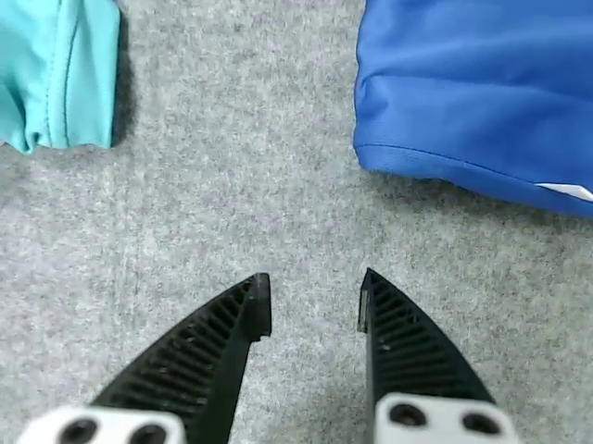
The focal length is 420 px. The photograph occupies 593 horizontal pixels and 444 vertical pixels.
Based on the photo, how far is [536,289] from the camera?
210mm

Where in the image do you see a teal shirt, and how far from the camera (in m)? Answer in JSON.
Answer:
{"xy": [56, 75], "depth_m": 0.180}

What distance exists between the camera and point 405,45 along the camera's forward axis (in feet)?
0.552

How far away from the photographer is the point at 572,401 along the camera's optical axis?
0.216 metres

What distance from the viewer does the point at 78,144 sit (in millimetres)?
192

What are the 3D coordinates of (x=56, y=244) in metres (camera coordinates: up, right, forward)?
(-0.014, -0.115, 0.210)

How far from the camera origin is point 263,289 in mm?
126

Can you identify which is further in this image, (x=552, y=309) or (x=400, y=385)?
(x=552, y=309)

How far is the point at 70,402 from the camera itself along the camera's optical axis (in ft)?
0.718

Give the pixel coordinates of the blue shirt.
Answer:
(473,92)

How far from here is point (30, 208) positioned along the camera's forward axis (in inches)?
8.21

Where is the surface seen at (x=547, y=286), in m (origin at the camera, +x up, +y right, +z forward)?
(-0.034, 0.130, 0.210)

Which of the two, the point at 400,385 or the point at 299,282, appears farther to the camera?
the point at 299,282

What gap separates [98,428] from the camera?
7.1 cm

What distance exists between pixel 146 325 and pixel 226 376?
0.432 ft

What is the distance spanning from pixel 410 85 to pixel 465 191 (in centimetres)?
6.7

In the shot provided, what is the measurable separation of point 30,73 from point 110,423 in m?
0.168

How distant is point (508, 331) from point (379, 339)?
0.484ft
